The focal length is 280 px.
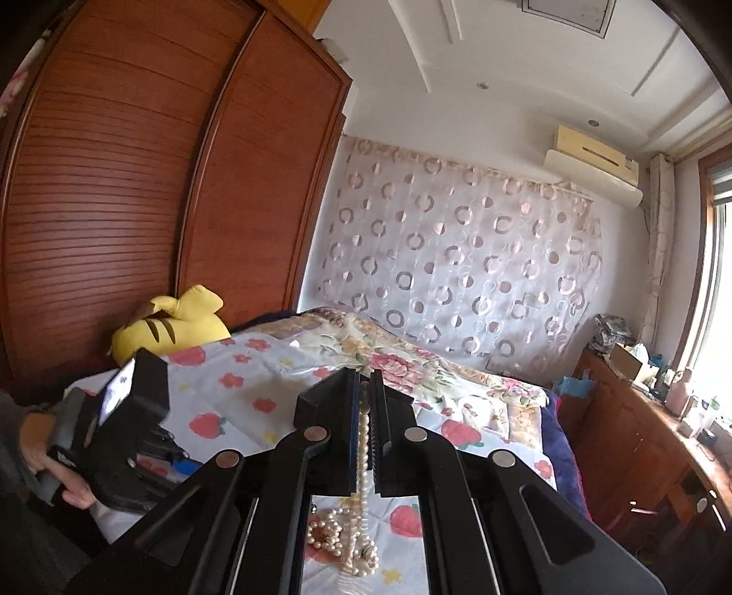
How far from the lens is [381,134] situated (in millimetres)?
2137

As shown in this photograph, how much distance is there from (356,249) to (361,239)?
0.100 m

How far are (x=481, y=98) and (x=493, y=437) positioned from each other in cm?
253.8

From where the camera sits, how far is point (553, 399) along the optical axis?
1.182 meters

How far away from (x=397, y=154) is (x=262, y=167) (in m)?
1.469

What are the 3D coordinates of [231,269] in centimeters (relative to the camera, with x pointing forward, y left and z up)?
(108.3, 55.8, 16.4)

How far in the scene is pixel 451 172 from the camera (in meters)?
1.971

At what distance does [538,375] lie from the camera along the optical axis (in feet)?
6.211

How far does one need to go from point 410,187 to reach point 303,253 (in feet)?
3.717

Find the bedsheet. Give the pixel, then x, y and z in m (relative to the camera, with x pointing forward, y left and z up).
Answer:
(256, 366), at (0.490, 0.200, -0.108)

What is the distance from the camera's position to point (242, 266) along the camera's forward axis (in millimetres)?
1130

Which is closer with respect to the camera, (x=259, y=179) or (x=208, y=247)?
(x=208, y=247)

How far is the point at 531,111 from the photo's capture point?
5.290 feet

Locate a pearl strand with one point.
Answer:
[364, 440]

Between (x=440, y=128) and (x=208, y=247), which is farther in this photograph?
(x=440, y=128)

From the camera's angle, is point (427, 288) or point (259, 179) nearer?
point (259, 179)

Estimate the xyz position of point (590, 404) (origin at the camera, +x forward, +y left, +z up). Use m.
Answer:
(1.335, -1.495, -0.636)

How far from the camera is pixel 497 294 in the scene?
198.4 cm

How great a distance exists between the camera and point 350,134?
2.237 meters
